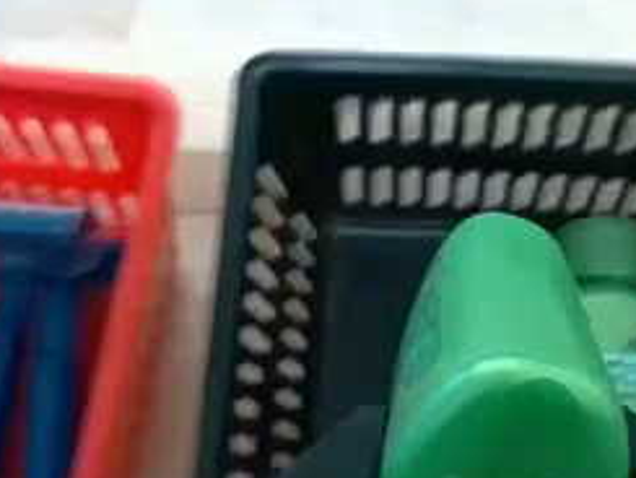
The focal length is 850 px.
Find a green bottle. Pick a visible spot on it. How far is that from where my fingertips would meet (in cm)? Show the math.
Where the fingertips would meet: at (498, 452), depth ≈ 10.9 cm
Green bottle: at (504, 463), depth ≈ 8.1 cm
Forward = object depth − fingertip depth = 8.1 − 10.9 = -2.8 cm
Right of the fingertips ≈ -0.2 cm
Down from the fingertips ≈ -0.4 cm
Distance = √(forward² + right² + down²) = √((-2.8)² + (-0.2)² + (-0.4)²) = 2.8 cm
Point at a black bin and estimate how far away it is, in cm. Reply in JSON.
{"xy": [395, 144], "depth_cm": 19.3}
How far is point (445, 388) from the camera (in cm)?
8.1
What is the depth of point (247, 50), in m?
0.235
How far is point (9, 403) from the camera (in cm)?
19.4
